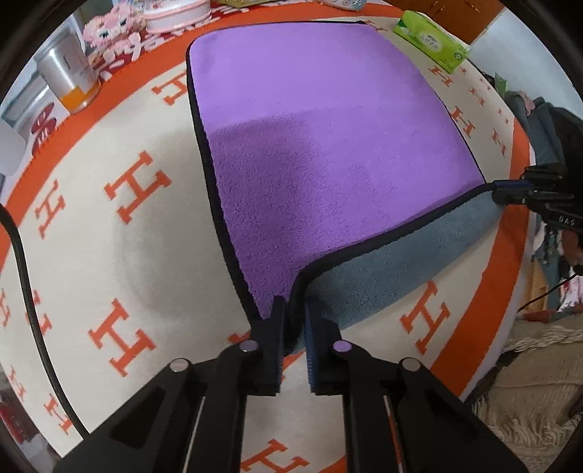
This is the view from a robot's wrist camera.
**the surface at [285, 83] vs the surface at [179, 248], which is further away
Reply in plain English.**
That would be the surface at [285, 83].

**Compute the depth of the surface at [370, 287] in camera coordinates. Reply in plain English.**
That's 133 millimetres.

**how far away is the surface at [470, 241] from the camera in this shot
Reply in plain English.**
150 millimetres from the camera.

**Estimate the distance from the camera to the surface at [414, 151]. Reply in plain English.**
Estimated at 168 millimetres.

**From this vantage point, how far off is the surface at [219, 305]? Reply in plain English.**
About 131 millimetres.

**Is the surface at [123, 364] more than 200 millimetres from where the picture was taken? Write 1 for yes and 0 for no.**
0

**Please compute the straight-line distance between the surface at [470, 241] and the surface at [219, 305]. Reply in plain English.**
The distance is about 205 millimetres.

**Could you tell me how far apart the surface at [179, 248] and the surface at [370, 287] really are? Reply in plain English.**
Close to 124 millimetres.

